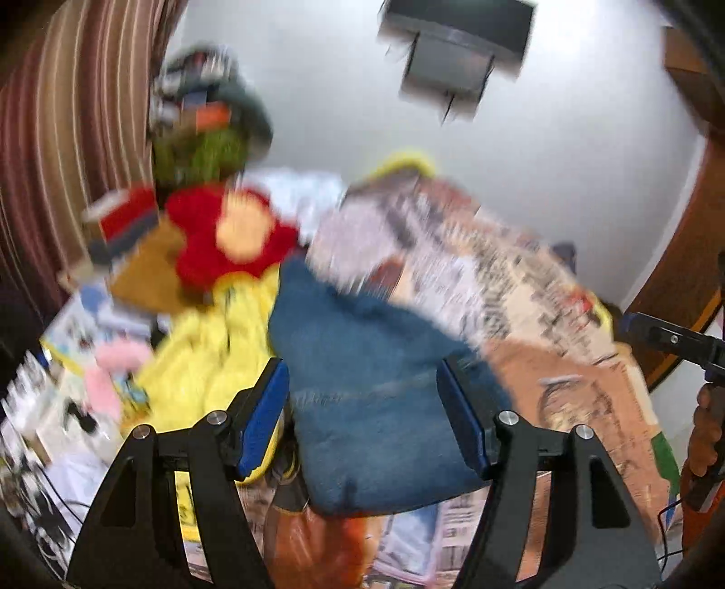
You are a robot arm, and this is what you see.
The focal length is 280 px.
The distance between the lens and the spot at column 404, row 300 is 49.7 centimetres.
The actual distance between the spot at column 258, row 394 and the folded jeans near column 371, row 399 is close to 20.6 centimetres.
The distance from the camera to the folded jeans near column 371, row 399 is 27.4 centimetres.
